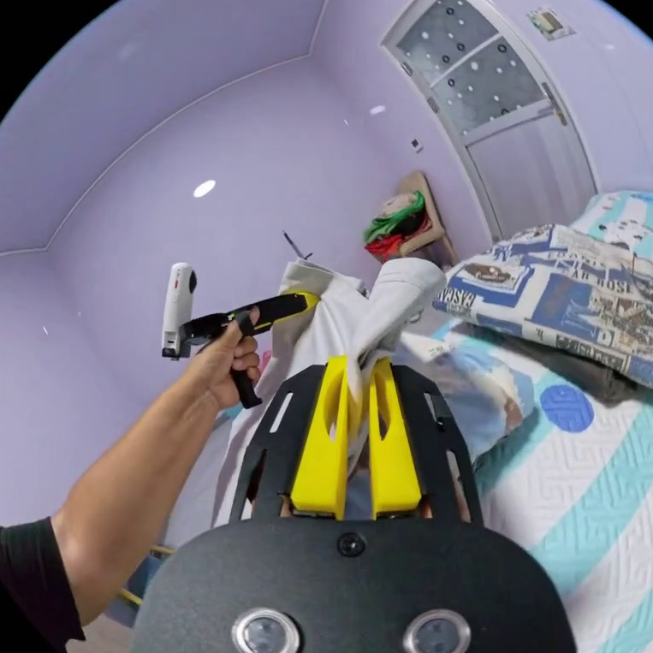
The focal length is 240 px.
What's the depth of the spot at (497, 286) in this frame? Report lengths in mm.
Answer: 277 mm.
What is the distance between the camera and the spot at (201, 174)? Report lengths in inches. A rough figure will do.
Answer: 70 in.
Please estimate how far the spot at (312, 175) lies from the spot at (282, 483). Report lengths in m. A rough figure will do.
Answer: 2.29 m.
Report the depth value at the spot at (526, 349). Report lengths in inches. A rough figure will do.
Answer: 10 in.
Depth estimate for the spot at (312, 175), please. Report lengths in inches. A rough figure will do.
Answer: 75 in.
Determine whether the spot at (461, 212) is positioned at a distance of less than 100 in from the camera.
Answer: Yes.
